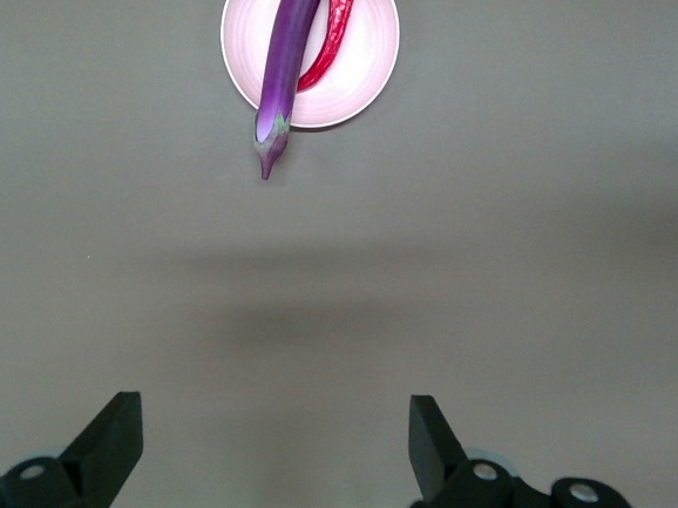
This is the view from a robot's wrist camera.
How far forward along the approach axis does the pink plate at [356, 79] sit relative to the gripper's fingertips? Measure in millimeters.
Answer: Approximately 380 mm
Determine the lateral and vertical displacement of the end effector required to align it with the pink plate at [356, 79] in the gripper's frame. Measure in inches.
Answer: Right: 2.6 in, up: 8.1 in
